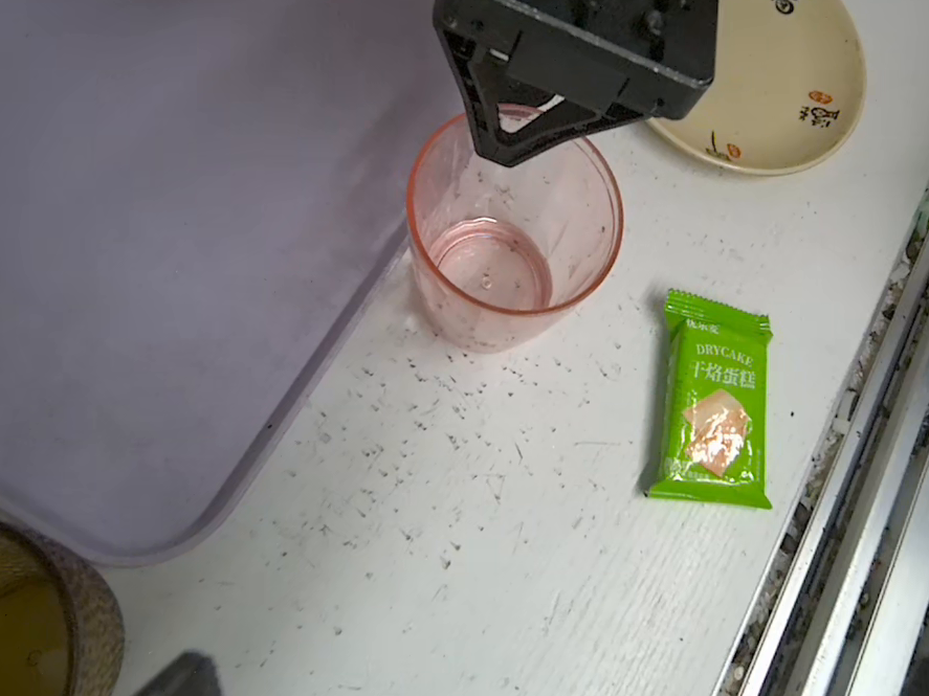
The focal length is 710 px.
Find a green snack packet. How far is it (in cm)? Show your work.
Position in the image: (715, 403)
Edges: (708, 502), (727, 306)
Apparent size = √((727 − 708)² + (502 − 306)²) = 197 px
Physical size ≈ 8.0 cm
Depth = focal length × physical size ÷ apparent size = 710 × 8.0 ÷ 197 = 28.8 cm
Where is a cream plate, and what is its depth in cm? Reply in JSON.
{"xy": [778, 110], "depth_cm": 37.8}
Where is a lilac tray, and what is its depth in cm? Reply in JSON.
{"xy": [3, 141], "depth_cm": 27.7}
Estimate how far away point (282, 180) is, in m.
0.299
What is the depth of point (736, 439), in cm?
29.7
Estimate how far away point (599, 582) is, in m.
0.279
